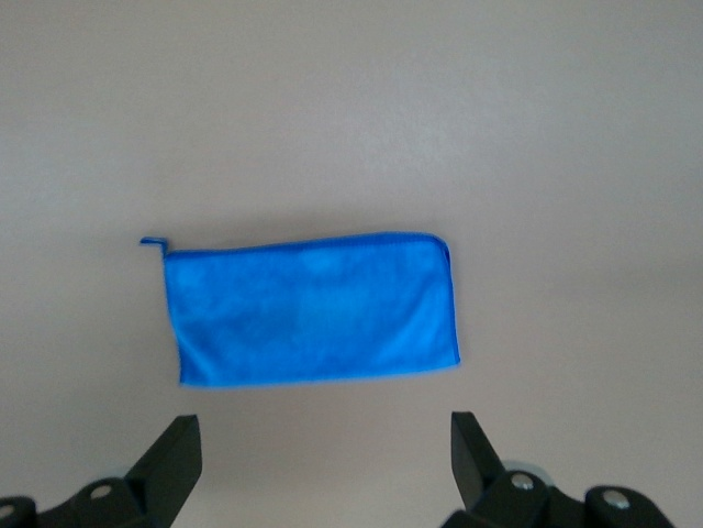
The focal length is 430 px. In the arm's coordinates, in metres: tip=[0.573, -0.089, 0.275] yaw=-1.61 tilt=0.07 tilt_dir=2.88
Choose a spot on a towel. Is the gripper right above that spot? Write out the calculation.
Towel: pixel (313, 312)
Going straight down, the gripper lands at: (345, 275)
Error right in the picture ≈ -0.033 m
Error up in the picture ≈ -0.039 m
Picture right, in the arm's axes = (cos(yaw), sin(yaw)) = (cos(-1.61), sin(-1.61)) = (-0.039, -0.999)
Picture up, in the arm's axes = (-sin(yaw), cos(yaw)) = (0.999, -0.039)
Move = error right * picture right + error up * picture up = -0.033 * (-0.039, -0.999) + (-0.039) * (0.999, -0.039) = (-0.038, 0.034) m
Goal = tip + move = (0.573, -0.089) + (-0.038, 0.034) = (0.535, -0.055) m
Distance to move = sqrt((-0.038)^2 + 0.034^2) = 0.051 m
Lined up (within 0.02 m)? 0.051 >= 0.02, so no
